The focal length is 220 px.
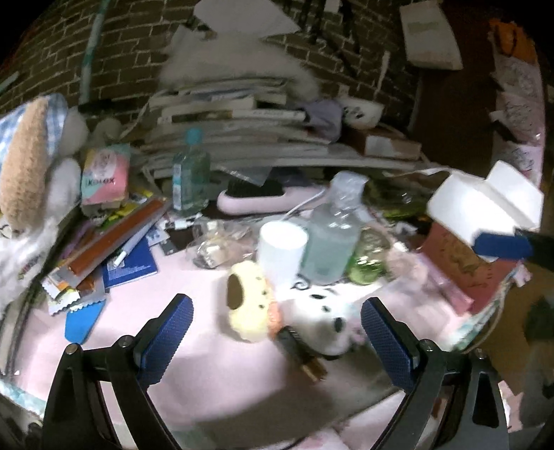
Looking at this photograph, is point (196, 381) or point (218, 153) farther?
point (218, 153)

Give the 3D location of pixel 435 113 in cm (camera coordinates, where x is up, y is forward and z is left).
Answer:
(43.8, 58.3, -60.3)

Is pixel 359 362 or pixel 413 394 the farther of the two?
pixel 359 362

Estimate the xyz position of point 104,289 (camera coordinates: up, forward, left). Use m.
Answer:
(-0.053, 0.139, 0.150)

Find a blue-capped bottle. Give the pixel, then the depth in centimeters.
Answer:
[190,176], 25.1 centimeters

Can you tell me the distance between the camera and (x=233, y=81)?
1.011 feet

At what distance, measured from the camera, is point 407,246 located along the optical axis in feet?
0.999

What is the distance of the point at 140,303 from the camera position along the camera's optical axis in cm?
14.5

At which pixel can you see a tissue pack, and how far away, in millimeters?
(105, 176), 202 millimeters

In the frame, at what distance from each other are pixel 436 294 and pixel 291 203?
24.0 cm

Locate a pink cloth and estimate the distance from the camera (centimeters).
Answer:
[211, 377], 11.1 centimeters

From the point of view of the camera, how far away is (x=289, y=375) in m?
0.122

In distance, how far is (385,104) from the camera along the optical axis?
0.674 m

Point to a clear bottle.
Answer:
[331, 236]

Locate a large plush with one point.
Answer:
[31, 162]

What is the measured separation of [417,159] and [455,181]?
0.796ft

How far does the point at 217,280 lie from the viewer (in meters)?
0.189

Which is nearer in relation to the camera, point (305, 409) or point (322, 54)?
point (305, 409)

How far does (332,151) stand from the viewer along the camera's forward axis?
35.8 cm

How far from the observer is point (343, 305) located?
0.490 ft

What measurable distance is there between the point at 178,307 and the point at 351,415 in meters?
0.131

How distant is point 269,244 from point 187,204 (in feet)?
0.495

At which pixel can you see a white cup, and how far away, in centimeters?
[282,250], 17.0 centimeters
